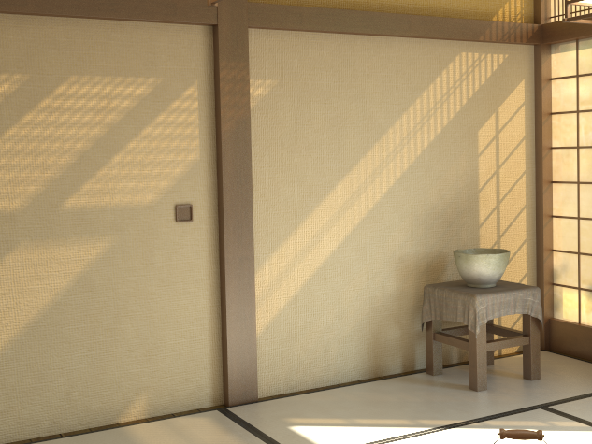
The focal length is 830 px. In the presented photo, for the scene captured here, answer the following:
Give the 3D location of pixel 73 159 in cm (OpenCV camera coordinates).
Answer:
(-120, -34, 448)

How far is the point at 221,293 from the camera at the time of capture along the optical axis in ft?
16.1

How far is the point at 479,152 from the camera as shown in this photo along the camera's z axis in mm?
5773

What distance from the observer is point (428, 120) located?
555 cm

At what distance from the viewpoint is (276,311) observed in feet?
16.7

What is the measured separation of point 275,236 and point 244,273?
0.32 m

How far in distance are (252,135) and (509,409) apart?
85.4 inches

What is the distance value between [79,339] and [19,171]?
962 mm

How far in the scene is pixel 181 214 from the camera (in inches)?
188

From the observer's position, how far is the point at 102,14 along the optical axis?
14.5 ft

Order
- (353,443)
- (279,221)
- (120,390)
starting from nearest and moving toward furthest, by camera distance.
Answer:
1. (353,443)
2. (120,390)
3. (279,221)

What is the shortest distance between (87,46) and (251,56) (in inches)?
38.0

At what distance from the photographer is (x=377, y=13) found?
5231 mm

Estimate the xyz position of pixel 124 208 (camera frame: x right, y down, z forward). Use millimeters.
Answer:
(-949, -74, 4630)

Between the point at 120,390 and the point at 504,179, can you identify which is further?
the point at 504,179

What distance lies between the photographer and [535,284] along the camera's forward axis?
608 centimetres

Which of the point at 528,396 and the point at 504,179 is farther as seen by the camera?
the point at 504,179

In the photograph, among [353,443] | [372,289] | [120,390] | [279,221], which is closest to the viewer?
[353,443]

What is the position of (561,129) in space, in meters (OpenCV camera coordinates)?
(1.91, -0.67, 5.89)

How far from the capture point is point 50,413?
178 inches

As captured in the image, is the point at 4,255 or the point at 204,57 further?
the point at 204,57

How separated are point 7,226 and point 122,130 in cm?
79

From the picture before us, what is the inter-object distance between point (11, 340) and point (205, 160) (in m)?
1.44
